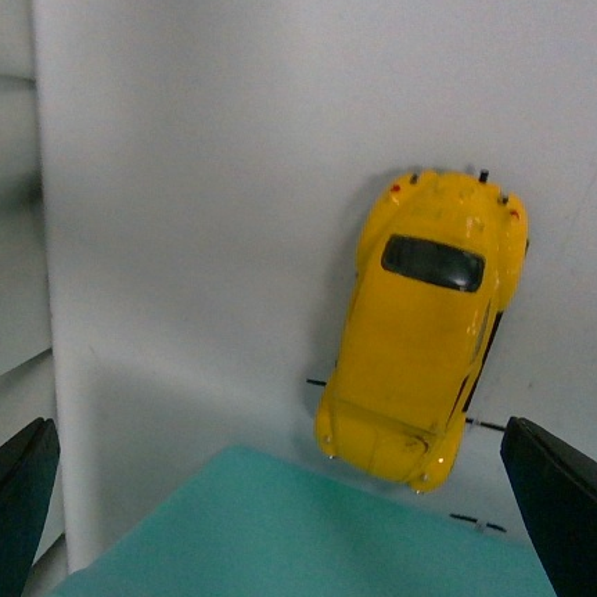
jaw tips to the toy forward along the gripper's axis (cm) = 5.3
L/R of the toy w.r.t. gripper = right
